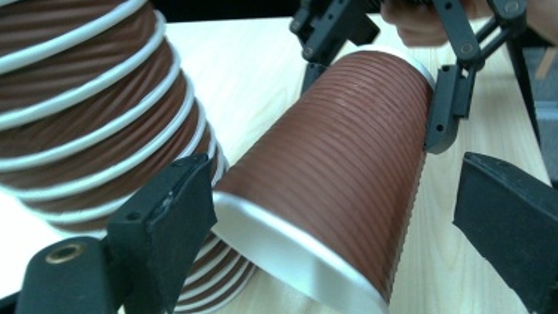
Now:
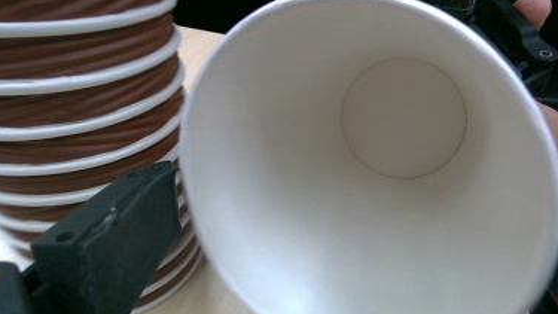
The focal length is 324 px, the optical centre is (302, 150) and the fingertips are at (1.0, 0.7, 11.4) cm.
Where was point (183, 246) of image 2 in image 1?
[235, 260]
